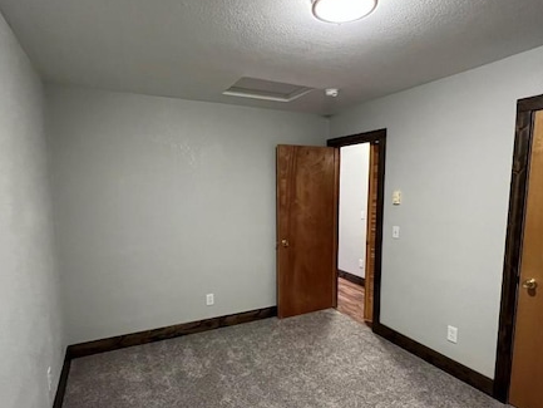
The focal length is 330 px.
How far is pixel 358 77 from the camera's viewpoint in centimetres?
261

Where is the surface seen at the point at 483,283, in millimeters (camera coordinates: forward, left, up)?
(2365, -1521, -575)

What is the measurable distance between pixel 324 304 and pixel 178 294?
1748 mm

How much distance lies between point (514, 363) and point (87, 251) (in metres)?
3.39

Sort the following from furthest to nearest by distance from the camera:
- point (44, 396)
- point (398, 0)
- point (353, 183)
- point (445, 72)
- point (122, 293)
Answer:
point (353, 183)
point (122, 293)
point (445, 72)
point (44, 396)
point (398, 0)

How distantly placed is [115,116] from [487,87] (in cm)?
290

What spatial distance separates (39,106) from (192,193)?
1384 millimetres

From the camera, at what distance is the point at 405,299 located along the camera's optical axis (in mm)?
2998

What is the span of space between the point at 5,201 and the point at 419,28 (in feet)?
7.12

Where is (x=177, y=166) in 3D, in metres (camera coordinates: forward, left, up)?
(3.23, 0.91, 0.35)

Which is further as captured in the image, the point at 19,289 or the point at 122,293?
the point at 122,293

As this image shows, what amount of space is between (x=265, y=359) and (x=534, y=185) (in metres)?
2.36

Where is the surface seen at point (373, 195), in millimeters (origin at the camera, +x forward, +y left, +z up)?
(3694, -1119, 83)

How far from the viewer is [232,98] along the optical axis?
3.22m

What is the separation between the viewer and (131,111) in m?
3.02

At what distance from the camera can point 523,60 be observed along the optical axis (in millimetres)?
2152

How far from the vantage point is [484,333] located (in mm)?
2349

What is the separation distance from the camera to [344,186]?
535 centimetres

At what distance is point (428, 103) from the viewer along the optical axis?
2784mm

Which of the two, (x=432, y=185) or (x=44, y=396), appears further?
(x=432, y=185)

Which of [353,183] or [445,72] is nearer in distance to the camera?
[445,72]

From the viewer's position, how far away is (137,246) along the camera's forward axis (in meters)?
3.09

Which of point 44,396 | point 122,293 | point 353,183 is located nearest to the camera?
point 44,396
